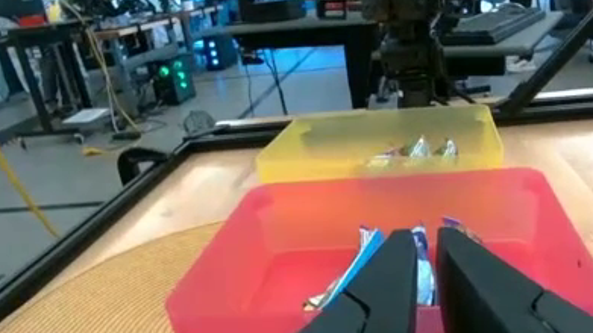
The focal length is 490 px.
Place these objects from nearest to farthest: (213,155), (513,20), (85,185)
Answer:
(213,155)
(513,20)
(85,185)

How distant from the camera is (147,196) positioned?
0.671 m

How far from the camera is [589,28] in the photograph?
0.638 m

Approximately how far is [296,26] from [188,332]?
3.264 feet

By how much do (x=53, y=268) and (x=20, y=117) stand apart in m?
4.592

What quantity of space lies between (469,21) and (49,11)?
3.706 m

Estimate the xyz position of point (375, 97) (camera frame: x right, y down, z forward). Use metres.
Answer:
(0.144, -0.124, 0.872)

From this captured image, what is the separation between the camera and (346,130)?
2.172 ft

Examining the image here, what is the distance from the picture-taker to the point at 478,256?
0.278ft

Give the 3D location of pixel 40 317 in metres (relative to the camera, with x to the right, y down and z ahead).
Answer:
(-0.208, 0.124, 0.444)

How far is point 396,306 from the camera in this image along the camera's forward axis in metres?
0.069

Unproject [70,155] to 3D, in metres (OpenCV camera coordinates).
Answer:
(-1.640, -0.088, 3.924)

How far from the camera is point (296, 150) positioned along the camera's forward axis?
0.612 m

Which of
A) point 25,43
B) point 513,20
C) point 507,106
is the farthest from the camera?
point 25,43

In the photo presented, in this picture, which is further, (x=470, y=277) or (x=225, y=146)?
(x=225, y=146)

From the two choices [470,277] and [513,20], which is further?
[513,20]

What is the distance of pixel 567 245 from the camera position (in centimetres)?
29.9

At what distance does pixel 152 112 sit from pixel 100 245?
13.361ft

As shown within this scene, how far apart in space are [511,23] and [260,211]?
0.920 m

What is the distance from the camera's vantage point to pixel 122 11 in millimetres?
4466

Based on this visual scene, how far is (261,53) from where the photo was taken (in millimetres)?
1326

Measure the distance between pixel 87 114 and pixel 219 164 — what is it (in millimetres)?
3855
